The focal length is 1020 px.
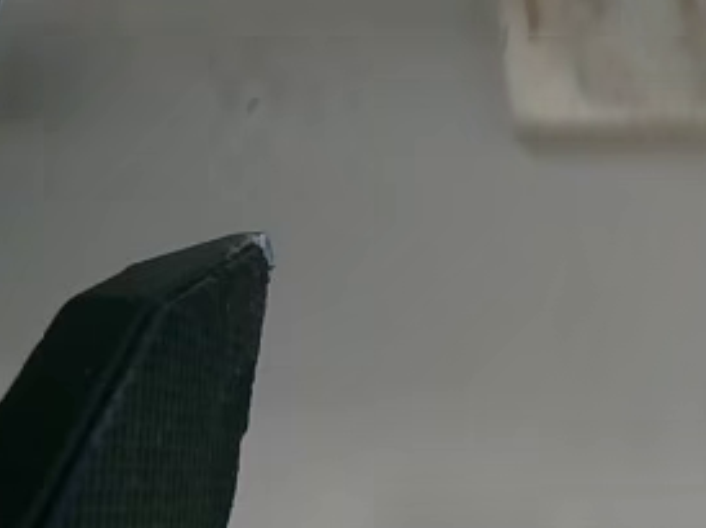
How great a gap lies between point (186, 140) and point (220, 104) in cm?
1.3

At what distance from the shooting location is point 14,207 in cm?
21.9

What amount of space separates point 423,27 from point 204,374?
0.178 m

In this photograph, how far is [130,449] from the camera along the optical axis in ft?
0.238

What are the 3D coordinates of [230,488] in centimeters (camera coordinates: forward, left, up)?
(9.4, 1.0, -1.9)

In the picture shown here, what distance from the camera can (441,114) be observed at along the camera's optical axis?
0.227 m

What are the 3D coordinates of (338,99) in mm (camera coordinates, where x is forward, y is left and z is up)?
(233, 3, 38)

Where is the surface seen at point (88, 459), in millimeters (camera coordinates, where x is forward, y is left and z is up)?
(67, 16, -12)

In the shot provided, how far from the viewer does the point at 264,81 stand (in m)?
0.239

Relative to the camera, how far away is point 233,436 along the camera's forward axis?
95mm

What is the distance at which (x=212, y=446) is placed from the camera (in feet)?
0.294

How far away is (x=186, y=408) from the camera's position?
8.3 centimetres

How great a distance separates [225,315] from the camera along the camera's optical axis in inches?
3.63

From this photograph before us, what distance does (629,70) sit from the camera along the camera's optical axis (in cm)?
23.4

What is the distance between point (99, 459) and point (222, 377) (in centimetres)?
2.4
